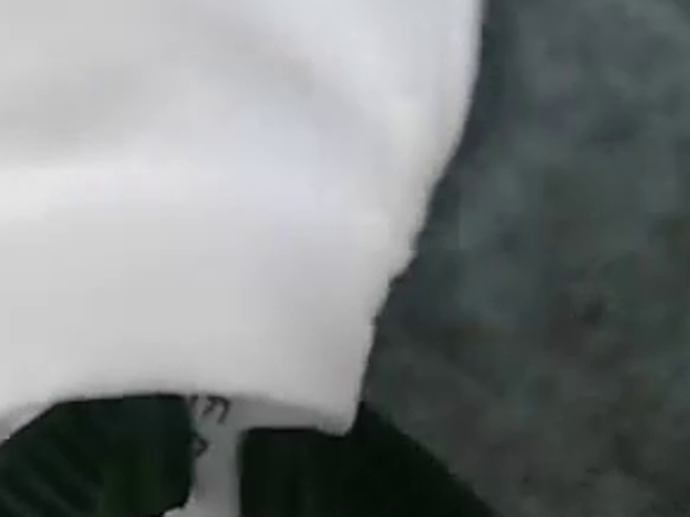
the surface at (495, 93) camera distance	113 millimeters.
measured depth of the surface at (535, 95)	114 millimeters.
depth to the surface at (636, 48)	114 millimeters.
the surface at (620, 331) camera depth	126 millimeters.
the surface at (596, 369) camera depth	127 millimeters.
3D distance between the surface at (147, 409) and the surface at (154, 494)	9 millimeters.
